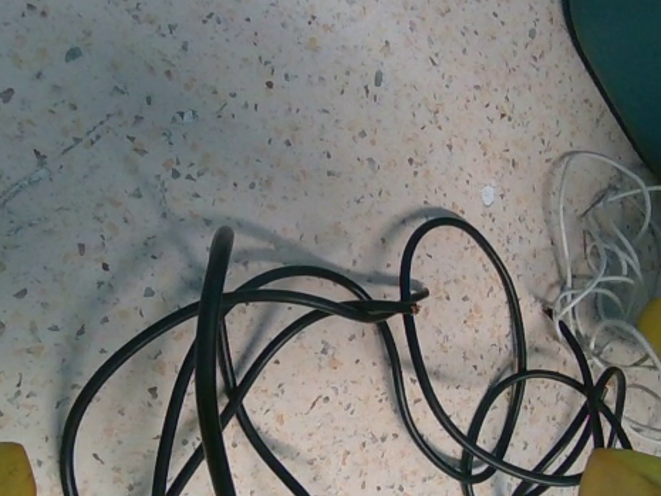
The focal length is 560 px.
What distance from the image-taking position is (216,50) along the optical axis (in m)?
0.154

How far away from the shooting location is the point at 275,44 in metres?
0.164

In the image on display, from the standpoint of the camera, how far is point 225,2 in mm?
156

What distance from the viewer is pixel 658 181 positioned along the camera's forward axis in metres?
0.283

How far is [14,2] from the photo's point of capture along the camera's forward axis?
0.412ft

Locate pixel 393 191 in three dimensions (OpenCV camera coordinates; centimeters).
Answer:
(2.1, -1.9, 18.8)

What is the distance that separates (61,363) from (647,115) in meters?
0.245

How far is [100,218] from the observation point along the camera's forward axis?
0.443 feet

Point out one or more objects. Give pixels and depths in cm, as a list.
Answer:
- white coil (610, 260): 26.1 cm

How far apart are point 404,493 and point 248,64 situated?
0.490ft

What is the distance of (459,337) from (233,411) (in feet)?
0.306

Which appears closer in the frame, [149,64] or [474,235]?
[149,64]

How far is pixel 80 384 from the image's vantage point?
131mm

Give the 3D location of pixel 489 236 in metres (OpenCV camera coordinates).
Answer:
(0.060, -0.004, 0.215)

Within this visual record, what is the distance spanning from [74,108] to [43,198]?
0.023m

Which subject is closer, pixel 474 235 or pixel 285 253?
pixel 285 253

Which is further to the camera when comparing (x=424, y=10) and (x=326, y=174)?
(x=424, y=10)

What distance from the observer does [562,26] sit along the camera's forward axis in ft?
0.793
